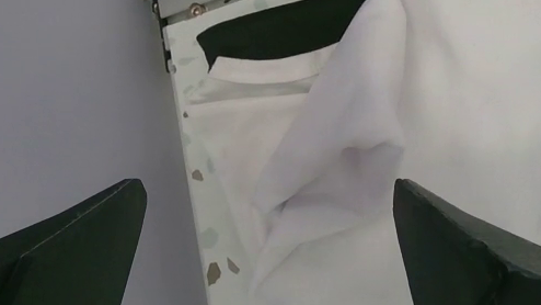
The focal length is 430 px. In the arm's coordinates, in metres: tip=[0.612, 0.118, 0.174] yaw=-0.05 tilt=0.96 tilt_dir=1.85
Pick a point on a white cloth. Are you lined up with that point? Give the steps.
White cloth: at (476, 82)
Going straight down, the gripper lands at: (339, 170)
Error right in the image ≈ 0.067 m
Error up in the image ≈ 0.045 m
Image right, in the arm's axes = (cos(yaw), sin(yaw)) = (cos(-0.05), sin(-0.05)) = (0.999, -0.050)
Image up, in the arm's axes = (-sin(yaw), cos(yaw)) = (0.050, 0.999)
Move = error right × image right + error up × image up = 0.067 × (0.999, -0.050) + 0.045 × (0.050, 0.999) = (0.069, 0.042) m
New position = tip + move = (0.612, 0.118) + (0.069, 0.042) = (0.681, 0.160) m
Distance to move = √(0.069² + 0.042²) = 0.081 m
Lined up (within 0.02 m)? 0.081 ≥ 0.02, so no
